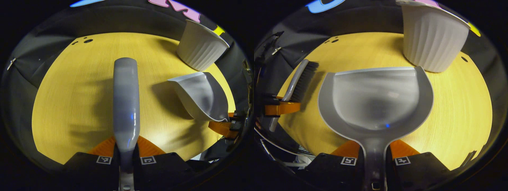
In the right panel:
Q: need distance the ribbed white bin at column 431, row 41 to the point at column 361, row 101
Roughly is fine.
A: 23 centimeters
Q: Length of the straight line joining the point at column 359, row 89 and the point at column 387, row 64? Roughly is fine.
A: 16 centimeters
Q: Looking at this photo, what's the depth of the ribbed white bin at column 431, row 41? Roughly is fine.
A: 15 centimeters
